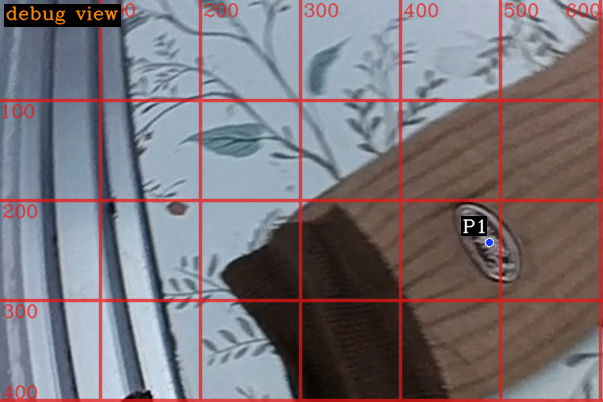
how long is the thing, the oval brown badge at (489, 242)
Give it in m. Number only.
0.028
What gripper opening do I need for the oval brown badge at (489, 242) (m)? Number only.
0.014
